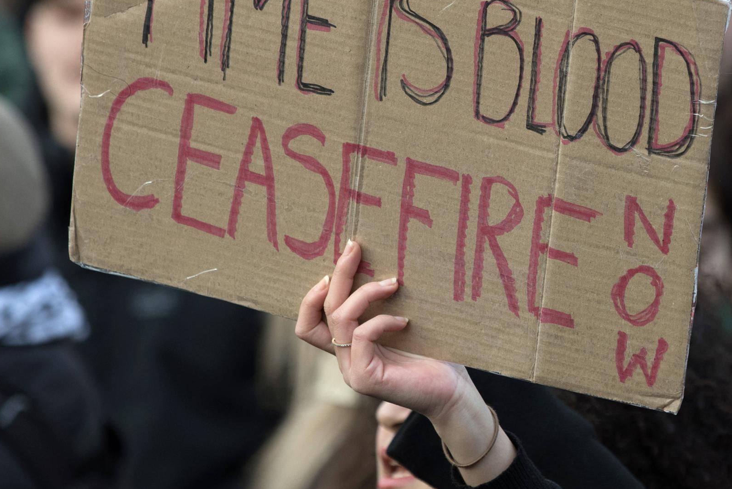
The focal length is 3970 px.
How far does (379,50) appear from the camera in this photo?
209 inches

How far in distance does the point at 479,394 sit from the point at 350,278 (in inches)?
16.8

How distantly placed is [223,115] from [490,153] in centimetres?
36

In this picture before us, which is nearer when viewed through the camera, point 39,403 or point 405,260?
point 405,260

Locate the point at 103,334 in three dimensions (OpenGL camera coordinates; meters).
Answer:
(-0.74, -0.25, -11.21)

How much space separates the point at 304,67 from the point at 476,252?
0.34 meters

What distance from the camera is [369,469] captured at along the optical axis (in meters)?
7.62

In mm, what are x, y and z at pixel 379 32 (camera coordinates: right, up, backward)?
(18, 282, -5309)

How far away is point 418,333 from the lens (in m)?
5.30

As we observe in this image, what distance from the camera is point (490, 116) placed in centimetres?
533

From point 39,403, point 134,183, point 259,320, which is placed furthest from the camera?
point 259,320

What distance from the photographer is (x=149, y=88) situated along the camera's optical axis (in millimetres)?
5295

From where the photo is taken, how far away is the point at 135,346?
439 inches

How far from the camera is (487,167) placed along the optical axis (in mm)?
5324

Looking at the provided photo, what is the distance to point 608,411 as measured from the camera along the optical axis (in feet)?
21.6

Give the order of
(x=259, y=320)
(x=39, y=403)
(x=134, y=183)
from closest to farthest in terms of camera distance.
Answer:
1. (x=134, y=183)
2. (x=39, y=403)
3. (x=259, y=320)

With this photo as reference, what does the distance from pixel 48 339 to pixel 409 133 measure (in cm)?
315

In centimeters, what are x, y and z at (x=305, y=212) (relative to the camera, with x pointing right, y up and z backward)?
(-8, 4, -530)

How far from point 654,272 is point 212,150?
0.62 metres

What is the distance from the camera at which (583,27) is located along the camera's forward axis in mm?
5312

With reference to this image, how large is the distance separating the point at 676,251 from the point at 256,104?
60 centimetres

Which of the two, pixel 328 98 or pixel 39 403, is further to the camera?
pixel 39 403

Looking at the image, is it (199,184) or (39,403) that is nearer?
(199,184)
